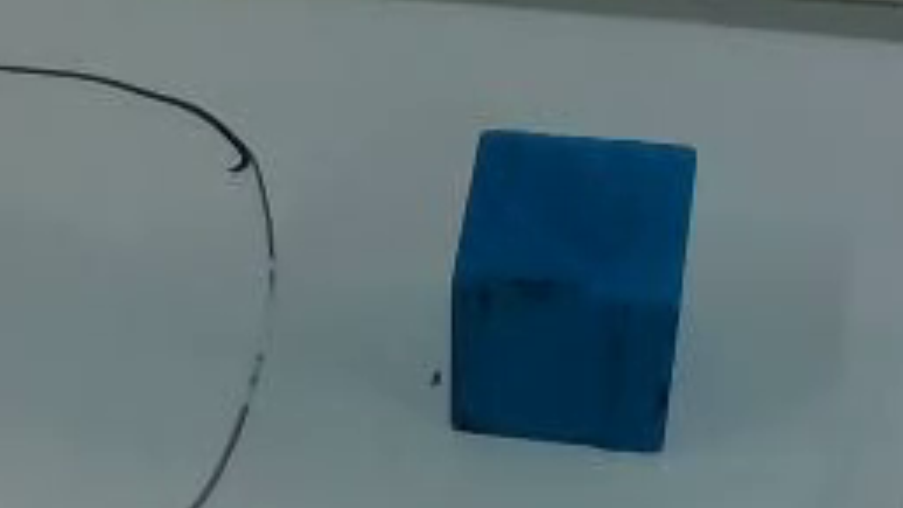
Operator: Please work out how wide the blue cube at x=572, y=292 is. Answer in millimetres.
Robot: 48 millimetres.
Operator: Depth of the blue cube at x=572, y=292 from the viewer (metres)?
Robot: 0.441 metres.
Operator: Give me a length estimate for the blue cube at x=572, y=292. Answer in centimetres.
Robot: 6.8 centimetres.
